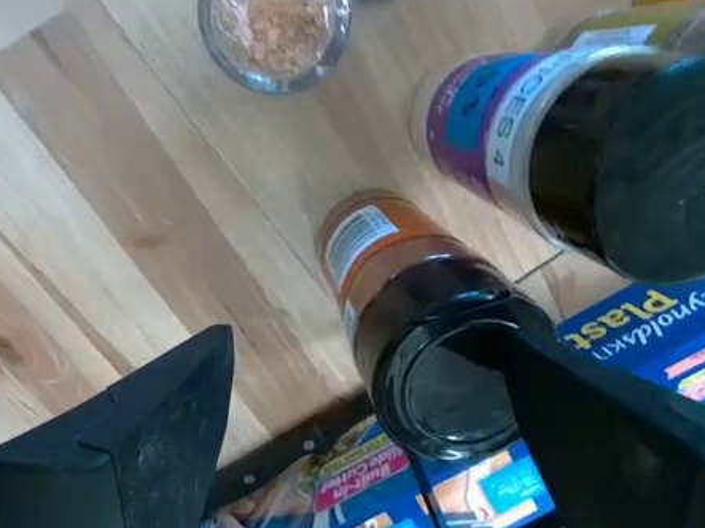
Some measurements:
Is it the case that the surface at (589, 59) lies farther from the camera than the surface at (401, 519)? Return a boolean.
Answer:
False
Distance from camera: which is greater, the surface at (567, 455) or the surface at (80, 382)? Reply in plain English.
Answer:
Ranking the surface at (567, 455) and the surface at (80, 382) by depth, the farther comes out as the surface at (80, 382).
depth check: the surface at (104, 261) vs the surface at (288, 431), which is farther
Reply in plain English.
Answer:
For the surface at (104, 261) versus the surface at (288, 431), the deeper object is the surface at (288, 431).
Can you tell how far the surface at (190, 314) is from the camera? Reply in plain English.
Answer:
Along the camera's viewing axis, the surface at (190, 314) is 26cm out.
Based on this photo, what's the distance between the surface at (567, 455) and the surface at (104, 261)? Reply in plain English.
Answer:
The 3D distance between the surface at (567, 455) and the surface at (104, 261) comes to 22cm.
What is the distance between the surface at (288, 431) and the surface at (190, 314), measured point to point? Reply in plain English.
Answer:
The 3D distance between the surface at (288, 431) and the surface at (190, 314) comes to 9cm.
